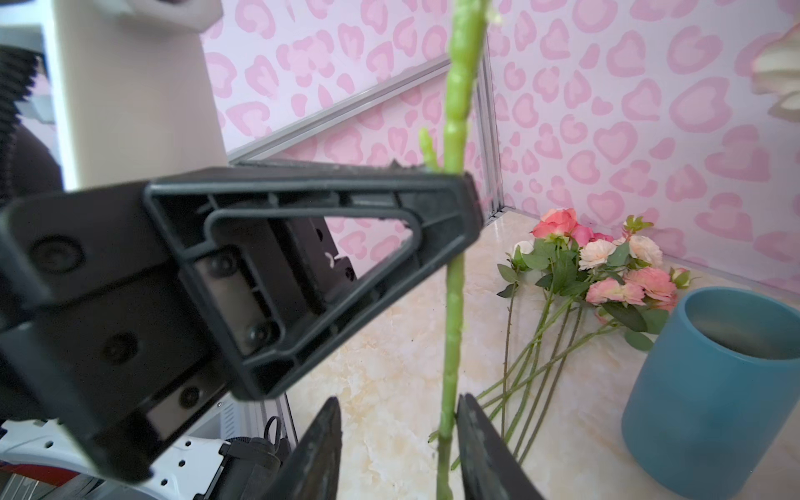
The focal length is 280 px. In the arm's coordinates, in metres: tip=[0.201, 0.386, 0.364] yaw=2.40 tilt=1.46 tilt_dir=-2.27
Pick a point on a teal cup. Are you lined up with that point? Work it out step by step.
Teal cup: at (715, 394)
Spot straight below the gripper: (394, 411)
Offset right in the picture ≈ 0.198 m
Offset up in the picture ≈ 0.070 m
Picture right, in the arm's axes = (cos(yaw), sin(yaw)) = (cos(2.40), sin(2.40)) = (-0.737, 0.675)
Picture up, in the arm's axes = (-sin(yaw), cos(yaw)) = (-0.675, -0.737)
Move = offset right × picture right + offset up × picture up = 0.198 × (-0.737, 0.675) + 0.070 × (-0.675, -0.737) = (-0.193, 0.082) m
Target = tip + move = (0.201, 0.386) + (-0.193, 0.082) = (0.008, 0.468) m
Length of the move = √((-0.193)² + 0.082²) = 0.210 m
Lined up (within 0.02 m)? 0.210 ≥ 0.02, so no
